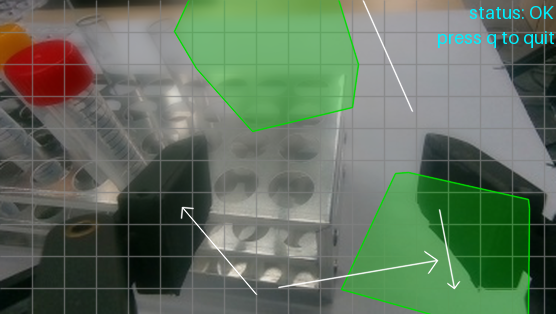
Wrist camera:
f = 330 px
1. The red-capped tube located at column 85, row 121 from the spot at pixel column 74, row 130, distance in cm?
0.6 cm
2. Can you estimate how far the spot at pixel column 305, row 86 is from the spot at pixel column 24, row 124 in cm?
16.1 cm
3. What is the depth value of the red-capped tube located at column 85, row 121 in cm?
11.5 cm
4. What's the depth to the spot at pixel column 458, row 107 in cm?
26.3 cm
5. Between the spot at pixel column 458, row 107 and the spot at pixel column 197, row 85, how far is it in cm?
20.7 cm
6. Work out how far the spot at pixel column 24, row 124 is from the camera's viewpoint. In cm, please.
19.2 cm
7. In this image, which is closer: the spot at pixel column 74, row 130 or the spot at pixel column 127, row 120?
The spot at pixel column 74, row 130
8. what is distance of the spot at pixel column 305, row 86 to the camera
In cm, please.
18.7 cm
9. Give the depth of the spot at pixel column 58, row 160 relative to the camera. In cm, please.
16.7 cm
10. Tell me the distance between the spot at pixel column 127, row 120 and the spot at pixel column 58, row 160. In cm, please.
3.8 cm
